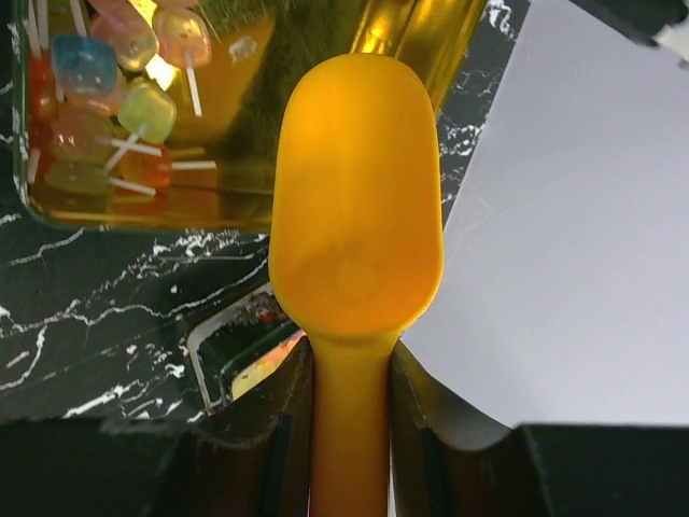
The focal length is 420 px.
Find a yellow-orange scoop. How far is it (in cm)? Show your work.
Position in the image: (354, 237)
Edges: (273, 285), (438, 285)
Size in pixels = 438 - 273 = 165 px
Actual size ≈ 4.4 cm
Depth = focal length × actual size / size in pixels = 420 × 4.4 / 165 = 11.2 cm
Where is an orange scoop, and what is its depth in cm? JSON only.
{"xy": [354, 215], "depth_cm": 11.3}
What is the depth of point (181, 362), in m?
0.34
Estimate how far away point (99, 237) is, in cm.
22.5
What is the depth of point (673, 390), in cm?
48.4
